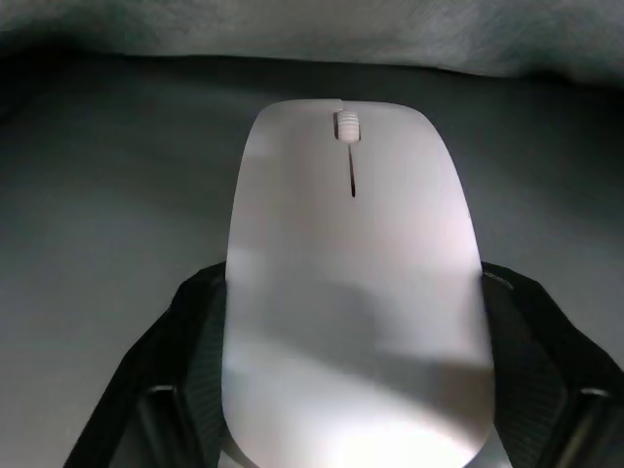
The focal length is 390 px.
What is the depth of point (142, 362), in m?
0.06
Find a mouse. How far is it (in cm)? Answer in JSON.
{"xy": [358, 365], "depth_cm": 7.5}
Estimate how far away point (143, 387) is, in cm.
6.0
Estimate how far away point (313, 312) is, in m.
0.08
